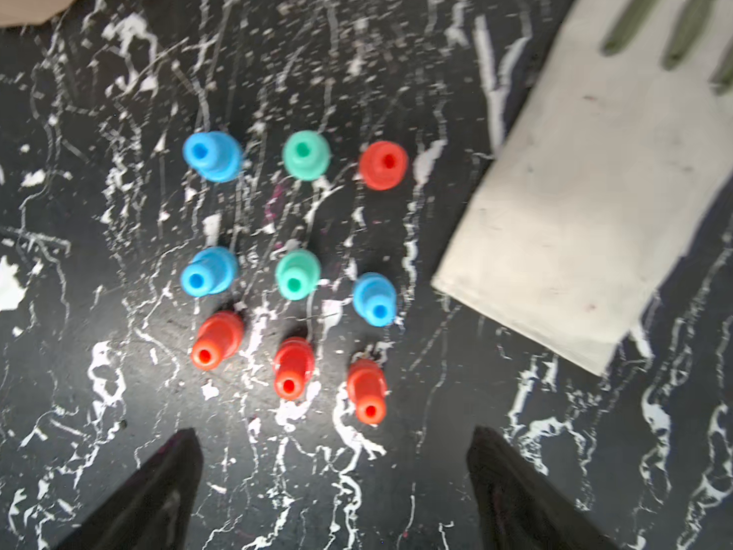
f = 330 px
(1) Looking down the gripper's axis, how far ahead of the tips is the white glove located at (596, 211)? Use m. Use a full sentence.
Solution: Along the gripper's pointing direction, the white glove located at (596, 211) lies ahead of the fingertips by 0.138 metres.
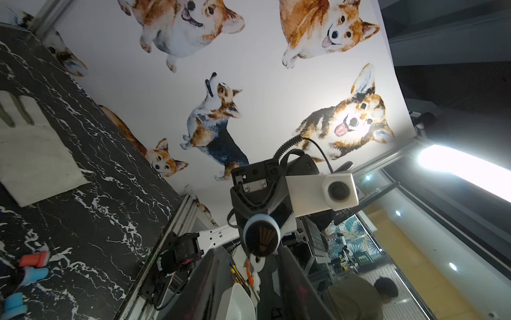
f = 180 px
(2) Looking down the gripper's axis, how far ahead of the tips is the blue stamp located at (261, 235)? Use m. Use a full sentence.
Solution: Along the gripper's pointing direction, the blue stamp located at (261, 235) lies ahead of the fingertips by 0.039 metres.
